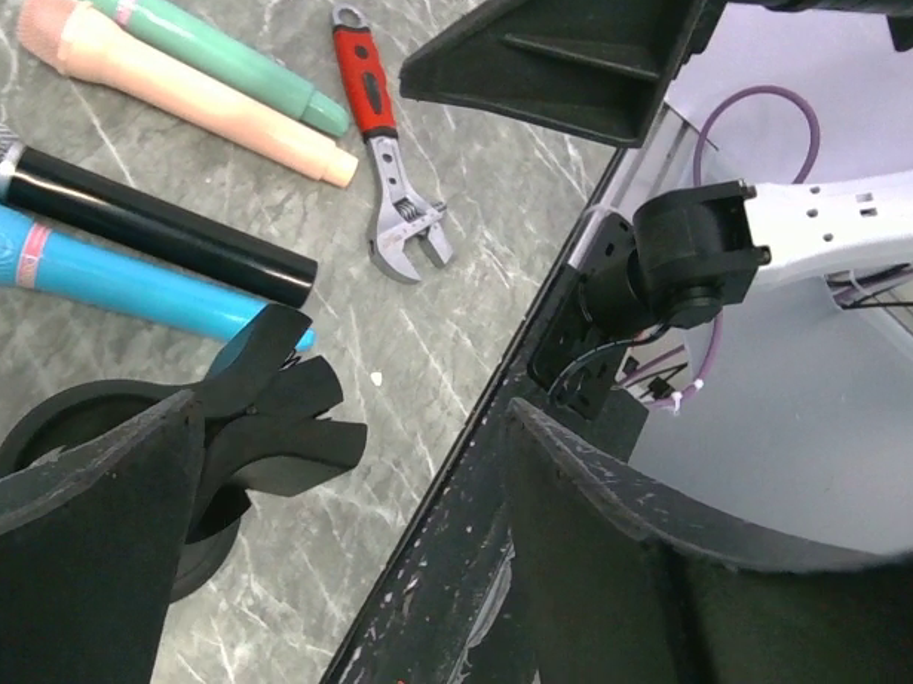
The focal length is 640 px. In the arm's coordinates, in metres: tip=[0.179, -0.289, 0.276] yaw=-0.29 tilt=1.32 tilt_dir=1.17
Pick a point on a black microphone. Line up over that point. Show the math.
Black microphone: at (120, 224)
Going straight down, the gripper lands at: (310, 437)
Offset right in the image ≈ -0.067 m
Offset up in the image ≈ 0.166 m
Image right, in the arm's axes = (cos(yaw), sin(yaw)) = (cos(-0.29), sin(-0.29)) = (0.958, -0.286)
Image up, in the arm's axes = (-sin(yaw), cos(yaw)) = (0.286, 0.958)
Move = offset right · image right + offset up · image up = -0.067 · (0.958, -0.286) + 0.166 · (0.286, 0.958) = (-0.017, 0.178) m
New position = tip + move = (0.179, -0.289) + (-0.017, 0.178) = (0.162, -0.111) m
Distance to move = √((-0.017)² + 0.178²) = 0.179 m
Lined up already (within 0.02 m)? 0.179 ≥ 0.02, so no
